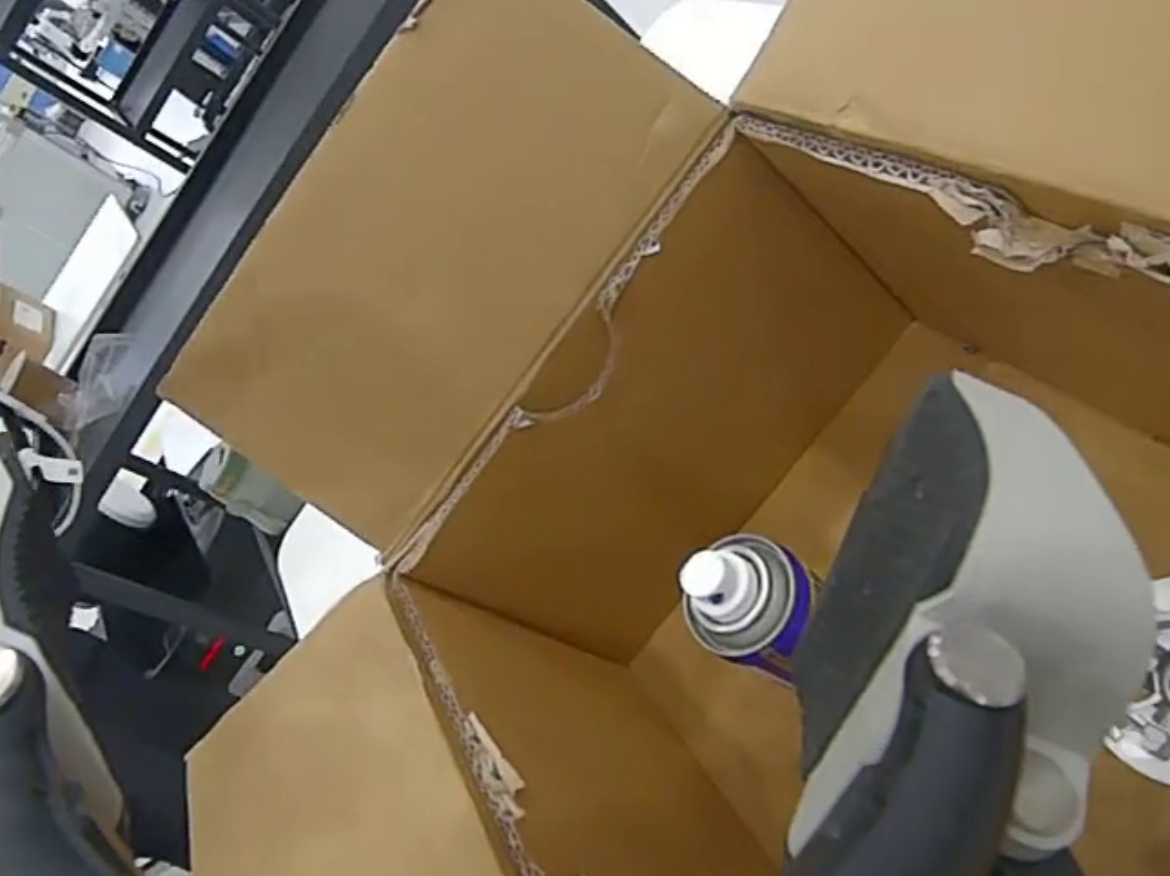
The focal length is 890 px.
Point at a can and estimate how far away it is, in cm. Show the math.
Location: (744, 597)
Edge pixels: (725, 660), (759, 538)
Size in pixels = sqrt((759 - 725)**2 + (660 - 538)**2) = 127 px
True size ~ 4.3 cm
Distance from the camera = focal length * true size / size in pixels = 890 * 4.3 / 127 = 30.1 cm
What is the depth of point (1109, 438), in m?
0.329
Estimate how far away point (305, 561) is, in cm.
75.9
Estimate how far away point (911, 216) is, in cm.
29.1
